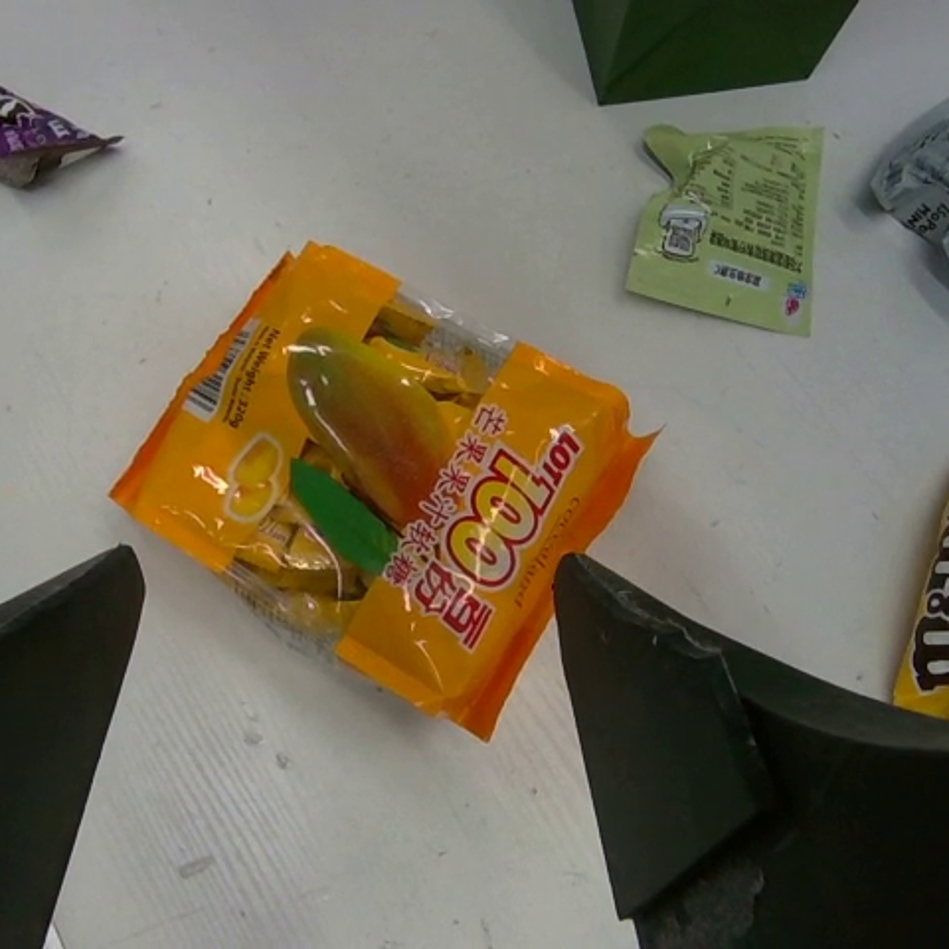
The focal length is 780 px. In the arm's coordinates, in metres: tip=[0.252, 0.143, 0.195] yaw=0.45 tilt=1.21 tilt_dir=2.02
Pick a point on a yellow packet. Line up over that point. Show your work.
Yellow packet: at (388, 469)
Going straight down, the gripper lands at: (365, 643)
Offset right in the image ≈ 0.008 m
Offset up in the image ≈ 0.060 m
Image right, in the arm's axes = (cos(yaw), sin(yaw)) = (cos(0.45), sin(0.45)) = (0.900, 0.435)
Image up, in the arm's axes = (-sin(yaw), cos(yaw)) = (-0.435, 0.900)
Move = offset right × image right + offset up × image up = 0.008 × (0.900, 0.435) + 0.060 × (-0.435, 0.900) = (-0.019, 0.057) m
New position = tip + move = (0.252, 0.143) + (-0.019, 0.057) = (0.233, 0.200) m
Length of the move = √((-0.019)² + 0.057²) = 0.060 m
Lined up before the move (within 0.02 m)? 0.060 ≥ 0.02, so no
